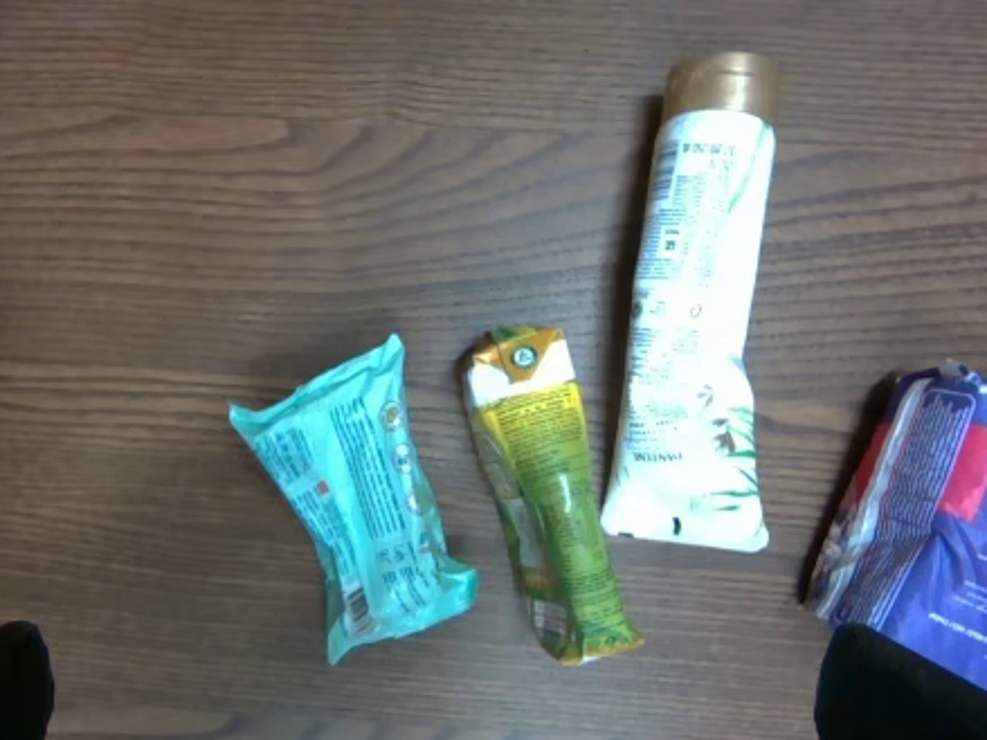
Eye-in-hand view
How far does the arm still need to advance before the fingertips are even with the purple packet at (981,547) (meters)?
0.16 m
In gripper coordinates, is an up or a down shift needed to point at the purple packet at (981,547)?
Down
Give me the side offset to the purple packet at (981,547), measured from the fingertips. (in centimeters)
Right 22 cm
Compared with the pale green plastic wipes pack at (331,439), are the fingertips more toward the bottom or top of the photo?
Bottom
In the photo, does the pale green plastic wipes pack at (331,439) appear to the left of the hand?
Yes
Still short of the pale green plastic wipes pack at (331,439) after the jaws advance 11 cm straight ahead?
Yes
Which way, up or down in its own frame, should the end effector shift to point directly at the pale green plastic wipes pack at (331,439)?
Down
